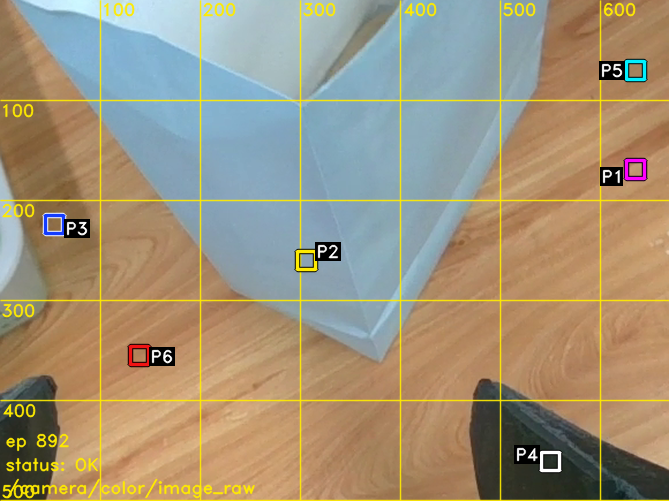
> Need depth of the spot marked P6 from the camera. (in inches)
18.6 inches.
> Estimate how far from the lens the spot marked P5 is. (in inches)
19.5 inches.
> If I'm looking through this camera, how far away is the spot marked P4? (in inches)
4.2 inches.
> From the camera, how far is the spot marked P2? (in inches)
12.7 inches.
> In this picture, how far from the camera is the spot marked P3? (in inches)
20.5 inches.
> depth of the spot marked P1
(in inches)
18.5 inches.
